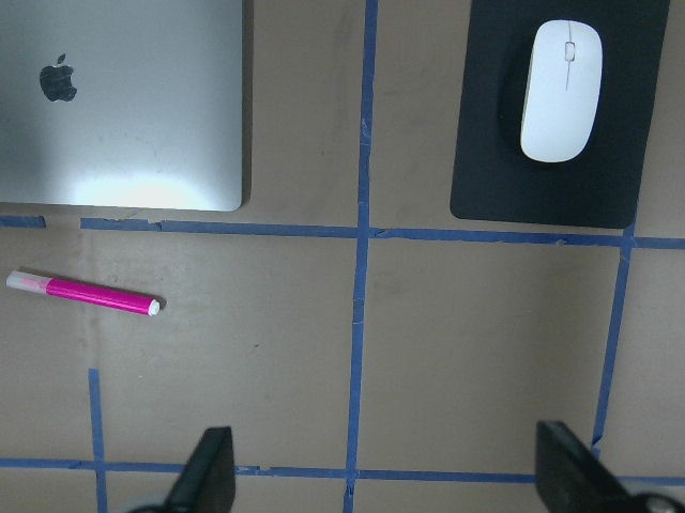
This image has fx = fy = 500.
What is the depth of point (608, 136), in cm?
42.8
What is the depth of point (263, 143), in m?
0.427
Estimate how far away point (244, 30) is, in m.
0.408
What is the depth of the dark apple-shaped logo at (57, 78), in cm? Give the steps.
Actual size ≈ 3.0 cm
Endpoints: (50, 66), (69, 99)
Size in pixels = √((69 - 50)² + (99 - 66)²) = 38 px
Distance from the camera = focal length × actual size / size in pixels = 500 × 3.0 / 38 = 39.5 cm
